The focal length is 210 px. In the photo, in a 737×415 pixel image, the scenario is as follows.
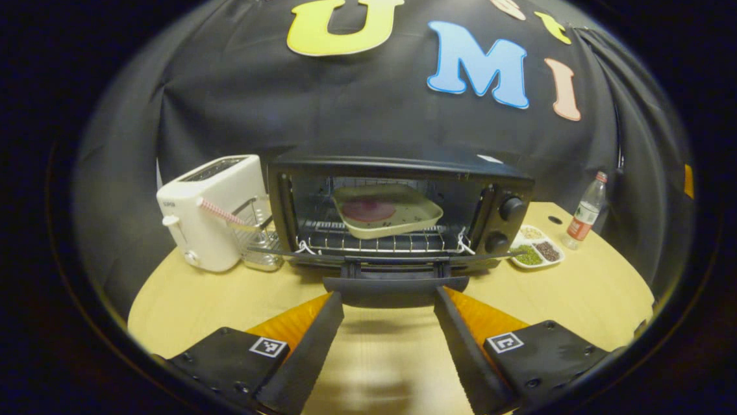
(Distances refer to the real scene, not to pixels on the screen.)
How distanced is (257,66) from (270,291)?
0.60 m

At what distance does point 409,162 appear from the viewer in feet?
0.66

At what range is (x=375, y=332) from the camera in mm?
196

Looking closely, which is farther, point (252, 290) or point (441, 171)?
point (252, 290)

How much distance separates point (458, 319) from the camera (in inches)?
3.59

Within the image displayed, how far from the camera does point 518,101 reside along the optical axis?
0.41 m

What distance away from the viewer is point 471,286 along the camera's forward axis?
25.0cm

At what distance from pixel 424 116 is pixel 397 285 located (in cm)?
46.5

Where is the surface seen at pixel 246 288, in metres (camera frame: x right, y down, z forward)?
(-0.185, 0.137, 0.251)

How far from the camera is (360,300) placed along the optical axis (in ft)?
0.47

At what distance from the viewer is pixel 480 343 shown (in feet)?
0.21

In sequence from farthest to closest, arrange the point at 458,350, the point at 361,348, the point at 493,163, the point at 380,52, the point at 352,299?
the point at 380,52, the point at 493,163, the point at 361,348, the point at 352,299, the point at 458,350

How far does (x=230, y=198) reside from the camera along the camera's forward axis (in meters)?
0.29

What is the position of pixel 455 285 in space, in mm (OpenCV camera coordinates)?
(68, 71, 143)

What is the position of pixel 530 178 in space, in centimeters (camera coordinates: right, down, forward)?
(19.3, -3.8, 19.1)

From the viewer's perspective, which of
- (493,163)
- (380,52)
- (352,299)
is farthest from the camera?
(380,52)

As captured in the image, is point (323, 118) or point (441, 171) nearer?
point (441, 171)

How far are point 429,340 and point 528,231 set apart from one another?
33.1 centimetres

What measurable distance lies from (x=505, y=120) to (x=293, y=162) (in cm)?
55.6

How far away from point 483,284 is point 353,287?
21.6cm

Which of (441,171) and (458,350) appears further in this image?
(441,171)

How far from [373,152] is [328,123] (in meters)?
0.30

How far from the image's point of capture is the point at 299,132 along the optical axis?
1.573 ft
